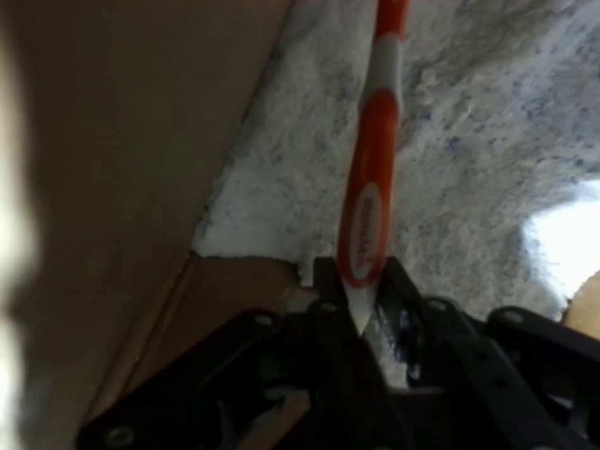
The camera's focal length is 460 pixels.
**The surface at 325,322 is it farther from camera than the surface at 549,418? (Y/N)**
Y

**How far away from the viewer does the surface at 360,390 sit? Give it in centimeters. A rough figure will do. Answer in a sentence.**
In camera coordinates, the surface at 360,390 has a depth of 9 centimetres.

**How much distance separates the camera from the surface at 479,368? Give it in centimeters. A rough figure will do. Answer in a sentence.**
Relative to the camera, the surface at 479,368 sits at a depth of 10 centimetres.

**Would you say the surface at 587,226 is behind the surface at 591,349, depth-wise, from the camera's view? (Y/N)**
Y

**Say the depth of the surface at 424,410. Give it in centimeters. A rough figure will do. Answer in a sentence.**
The surface at 424,410 sits 9 centimetres from the camera.

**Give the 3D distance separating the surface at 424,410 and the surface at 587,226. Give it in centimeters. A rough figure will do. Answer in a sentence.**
A straight line from the surface at 424,410 to the surface at 587,226 would be 13 centimetres long.

